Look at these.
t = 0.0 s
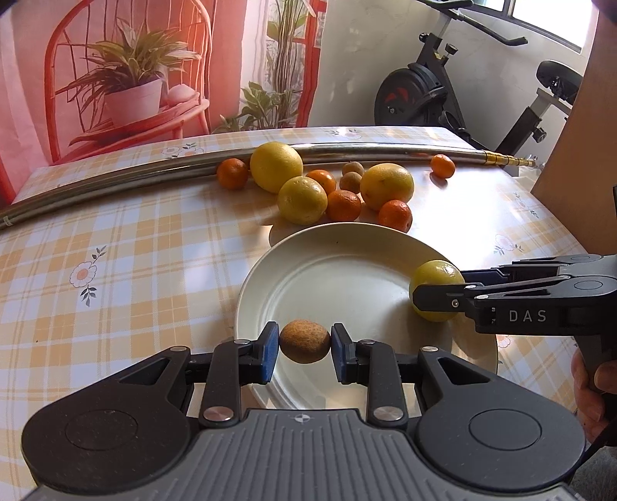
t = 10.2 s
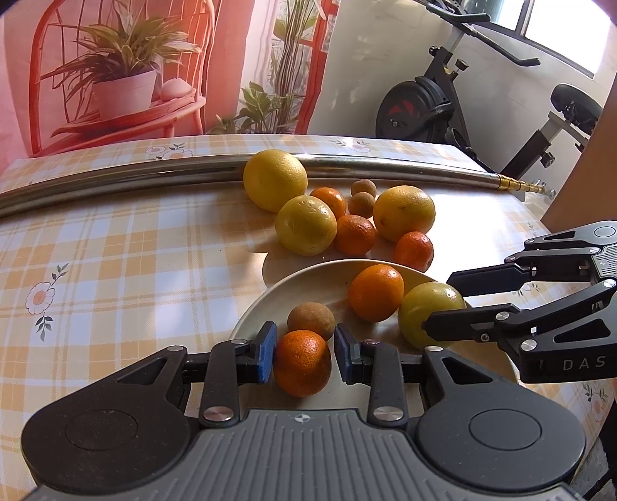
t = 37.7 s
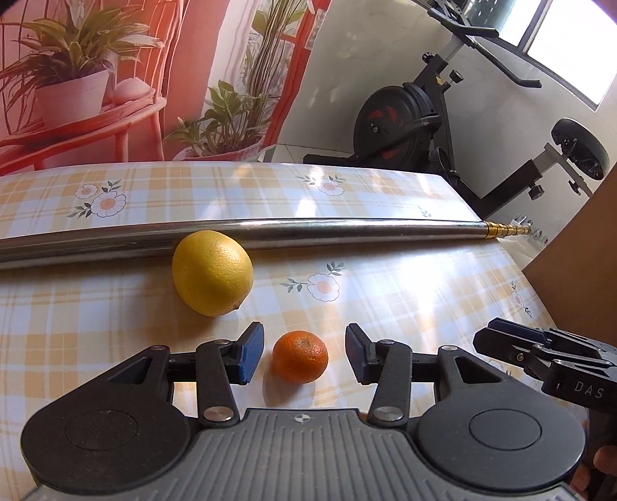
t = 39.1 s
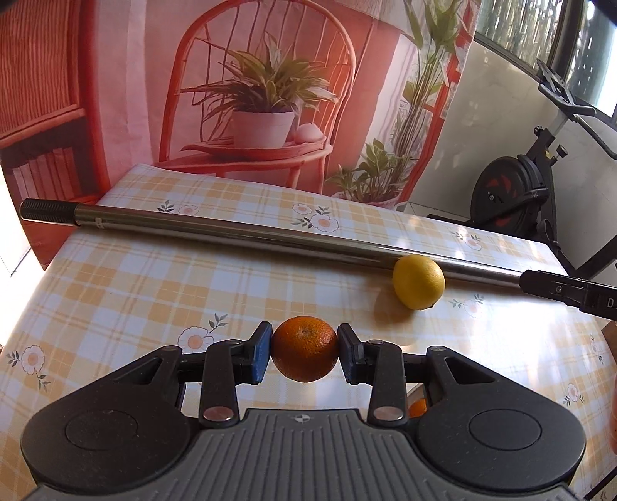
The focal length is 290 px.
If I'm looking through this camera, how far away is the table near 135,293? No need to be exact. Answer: around 246 mm
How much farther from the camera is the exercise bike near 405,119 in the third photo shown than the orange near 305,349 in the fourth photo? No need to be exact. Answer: 912 mm
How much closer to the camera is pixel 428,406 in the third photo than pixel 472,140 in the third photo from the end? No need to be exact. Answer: 908 mm
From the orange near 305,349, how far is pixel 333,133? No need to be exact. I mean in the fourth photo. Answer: around 655 mm
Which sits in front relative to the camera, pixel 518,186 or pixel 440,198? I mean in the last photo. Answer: pixel 518,186
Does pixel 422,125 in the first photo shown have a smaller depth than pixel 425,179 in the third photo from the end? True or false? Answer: false
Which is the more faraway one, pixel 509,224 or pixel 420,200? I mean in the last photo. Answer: pixel 420,200
